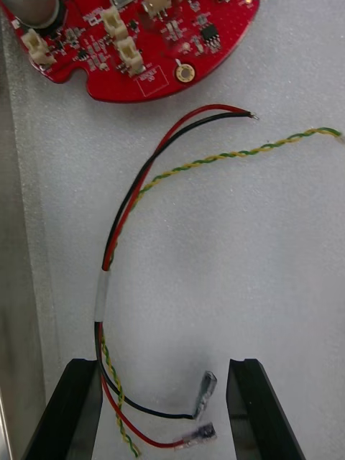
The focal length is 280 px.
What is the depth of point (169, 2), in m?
0.092
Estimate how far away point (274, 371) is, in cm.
14.3
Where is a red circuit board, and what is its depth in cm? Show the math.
Location: (83, 37)
Edges: (49, 51), (231, 51)
Span in pixels = 231 - 49 = 182 px
Actual span ~ 6.3 cm
Distance from the camera = focal length * actual span / span in pixels = 280 * 6.3 / 182 = 9.7 cm
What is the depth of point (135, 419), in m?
0.145
